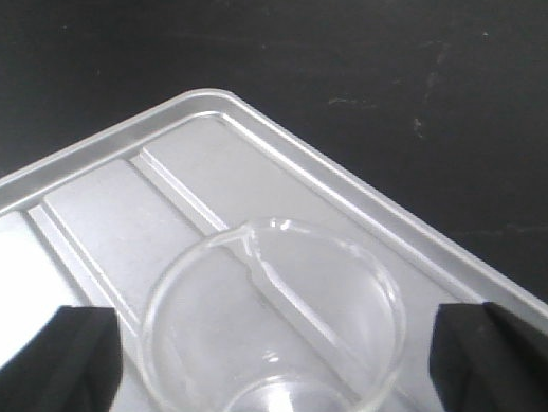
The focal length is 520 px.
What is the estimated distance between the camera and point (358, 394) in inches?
5.47

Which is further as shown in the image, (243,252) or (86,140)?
(86,140)

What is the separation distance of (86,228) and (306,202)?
0.079 m

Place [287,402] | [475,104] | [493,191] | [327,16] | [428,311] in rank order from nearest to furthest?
[287,402], [428,311], [493,191], [475,104], [327,16]

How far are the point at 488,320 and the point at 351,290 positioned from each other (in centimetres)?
7.4

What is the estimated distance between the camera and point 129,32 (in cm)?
30.0

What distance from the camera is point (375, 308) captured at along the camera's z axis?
6.64 inches

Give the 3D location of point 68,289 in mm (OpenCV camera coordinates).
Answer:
(-65, 27, 168)

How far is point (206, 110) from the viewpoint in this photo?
9.14 inches

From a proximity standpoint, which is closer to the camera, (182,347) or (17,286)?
(182,347)

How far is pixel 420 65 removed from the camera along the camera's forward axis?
0.265 metres

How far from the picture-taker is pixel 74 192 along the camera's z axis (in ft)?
0.658

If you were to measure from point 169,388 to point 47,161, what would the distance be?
10.5cm

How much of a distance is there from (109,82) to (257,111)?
8.6cm

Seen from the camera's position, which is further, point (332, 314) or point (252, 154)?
point (252, 154)

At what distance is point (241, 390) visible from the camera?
13.4cm

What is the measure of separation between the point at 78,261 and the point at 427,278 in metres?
0.114

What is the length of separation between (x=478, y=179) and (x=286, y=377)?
0.117 meters

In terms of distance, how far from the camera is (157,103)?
0.249 meters

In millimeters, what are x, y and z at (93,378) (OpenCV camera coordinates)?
(-32, 30, 93)

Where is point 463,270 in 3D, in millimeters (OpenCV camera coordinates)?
(60, 20, 166)

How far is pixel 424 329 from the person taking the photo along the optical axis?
154 mm

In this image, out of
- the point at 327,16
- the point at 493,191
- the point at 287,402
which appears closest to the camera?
the point at 287,402
